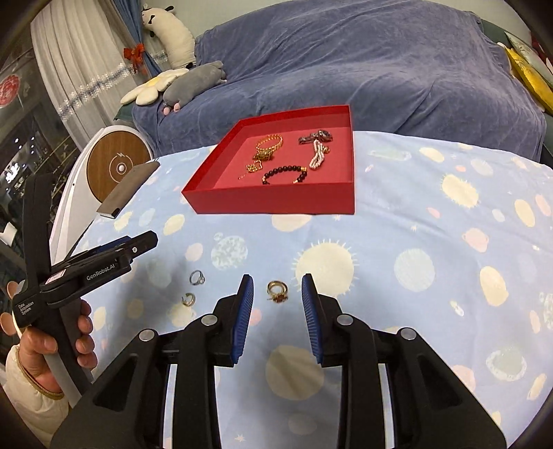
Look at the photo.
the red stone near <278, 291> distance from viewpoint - 8.2 inches
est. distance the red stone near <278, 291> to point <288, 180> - 6.8 inches
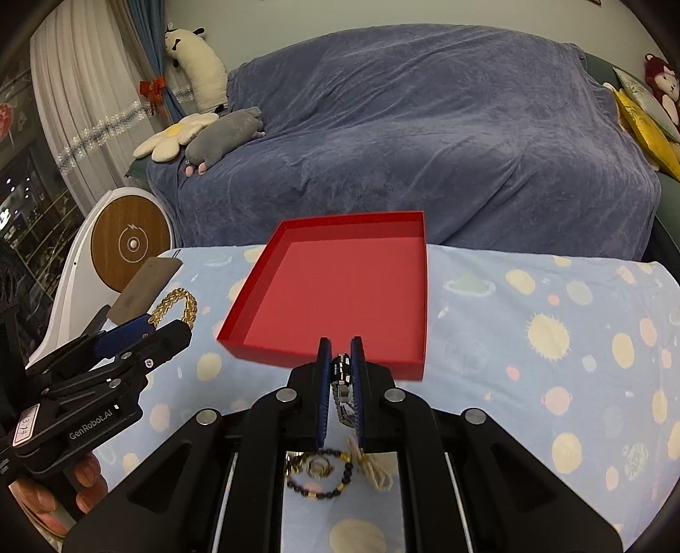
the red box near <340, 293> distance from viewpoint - 14.3 inches
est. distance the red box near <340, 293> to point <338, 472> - 9.2 inches
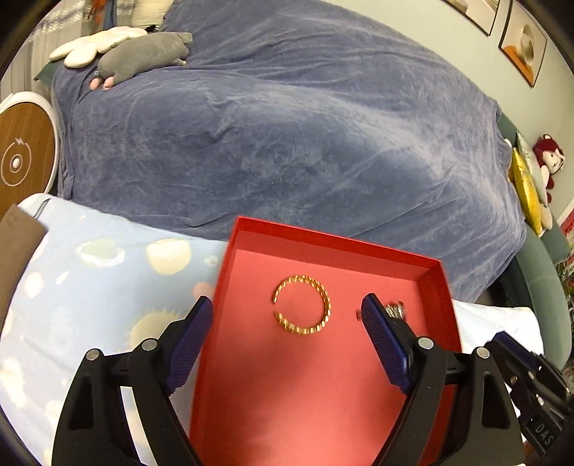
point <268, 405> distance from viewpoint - 5.7 inches
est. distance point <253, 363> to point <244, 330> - 1.2 inches
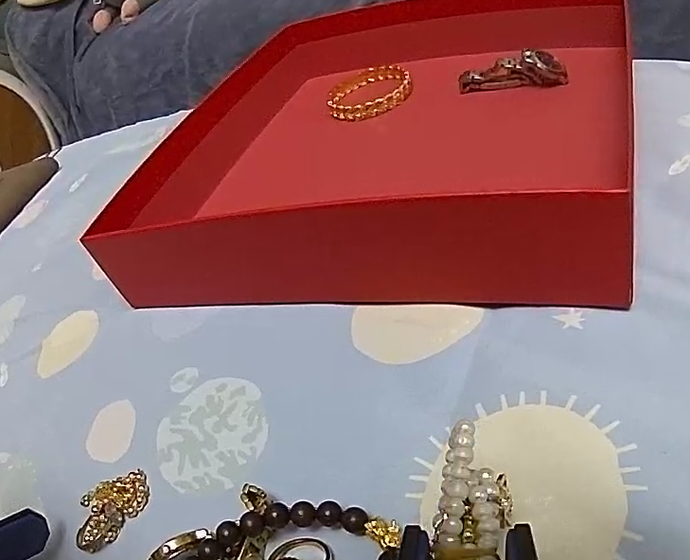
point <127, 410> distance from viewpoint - 9.4 inches
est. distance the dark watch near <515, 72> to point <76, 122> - 44.7 inches
